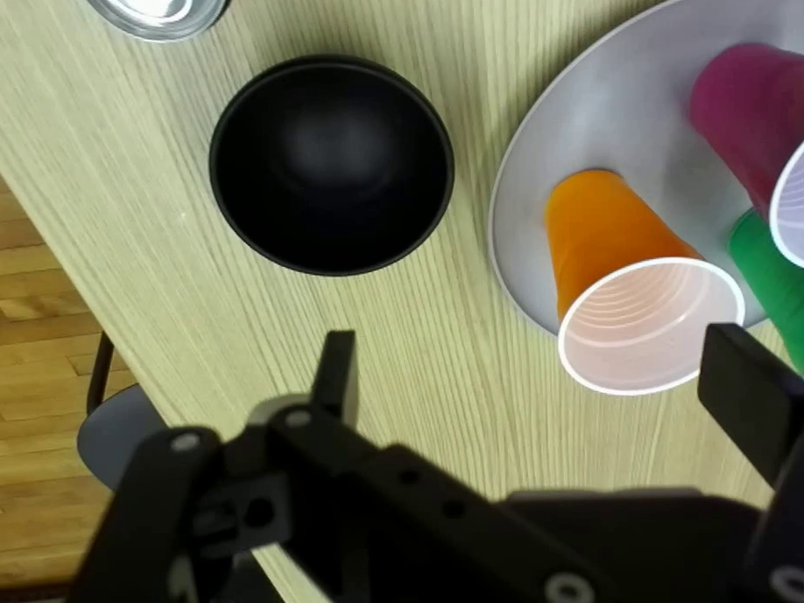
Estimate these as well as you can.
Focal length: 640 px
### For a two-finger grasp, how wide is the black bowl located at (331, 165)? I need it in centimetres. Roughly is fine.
12 centimetres

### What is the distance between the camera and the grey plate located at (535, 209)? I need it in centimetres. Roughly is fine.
41 centimetres

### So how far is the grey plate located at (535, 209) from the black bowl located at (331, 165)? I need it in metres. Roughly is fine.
0.13 metres

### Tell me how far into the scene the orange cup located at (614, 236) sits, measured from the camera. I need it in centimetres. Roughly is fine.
32 centimetres

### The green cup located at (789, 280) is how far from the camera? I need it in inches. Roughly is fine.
15 inches

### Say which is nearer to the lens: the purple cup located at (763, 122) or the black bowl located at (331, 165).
the purple cup

